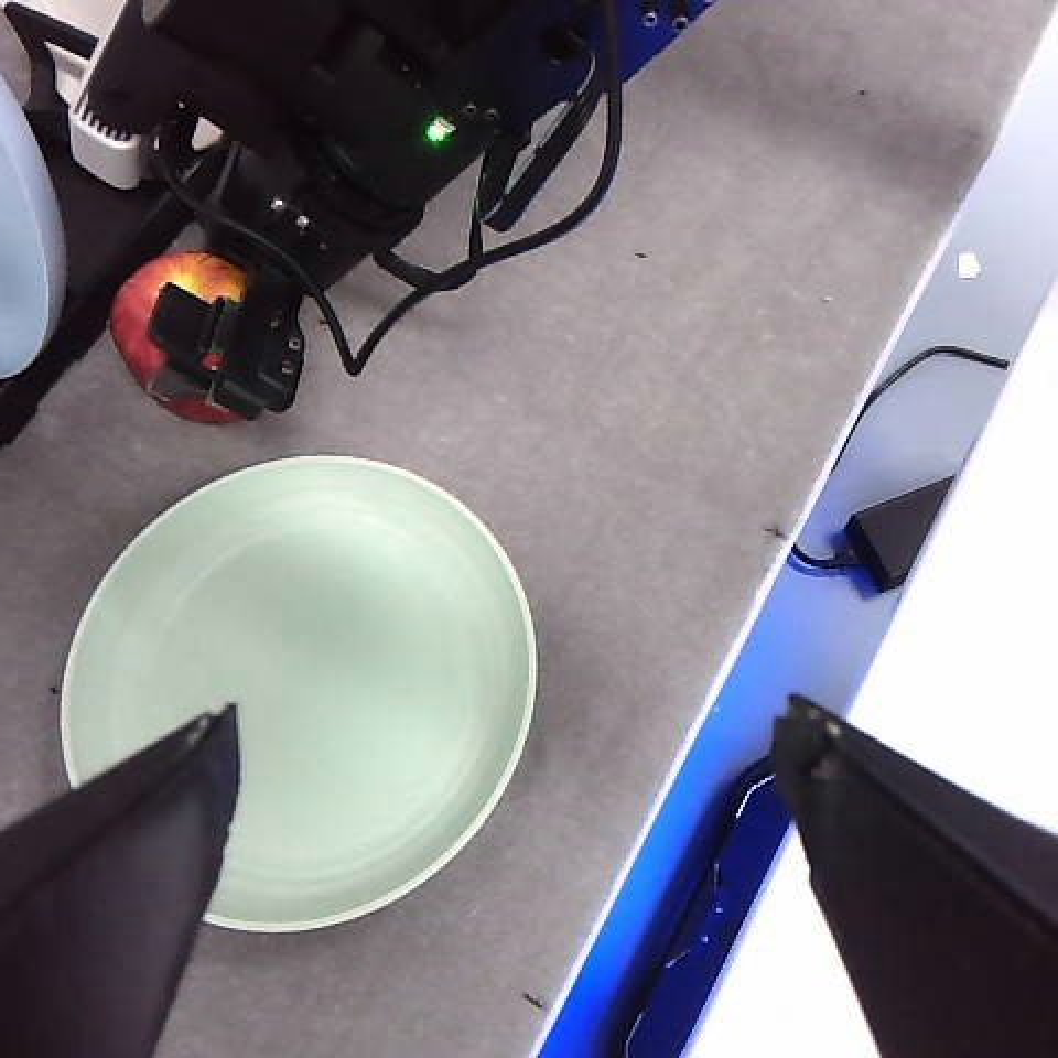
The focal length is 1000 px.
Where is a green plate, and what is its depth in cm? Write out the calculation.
Position in the image: (325, 594)
Endpoints: (152, 523), (462, 843)
Size in the image = √((462 − 152)² + (843 − 523)²) = 446 px
True size ≈ 19.5 cm
Depth = focal length × true size / size in the image = 1000 × 19.5 / 446 = 43.7 cm
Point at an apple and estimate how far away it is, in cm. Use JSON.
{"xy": [212, 276], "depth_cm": 45.0}
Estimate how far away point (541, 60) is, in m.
0.300
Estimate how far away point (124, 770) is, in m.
0.108
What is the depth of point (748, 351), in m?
0.486
